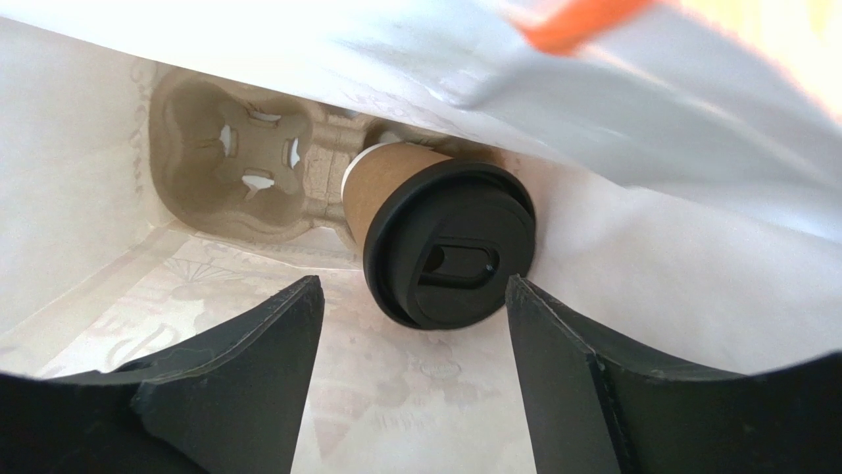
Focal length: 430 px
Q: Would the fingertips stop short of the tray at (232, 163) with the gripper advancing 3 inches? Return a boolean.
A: true
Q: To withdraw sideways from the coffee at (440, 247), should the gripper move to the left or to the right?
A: left
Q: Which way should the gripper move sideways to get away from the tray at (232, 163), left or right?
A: right
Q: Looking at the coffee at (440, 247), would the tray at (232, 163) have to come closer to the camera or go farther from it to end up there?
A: closer
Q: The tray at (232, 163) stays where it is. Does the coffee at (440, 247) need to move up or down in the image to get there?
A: up
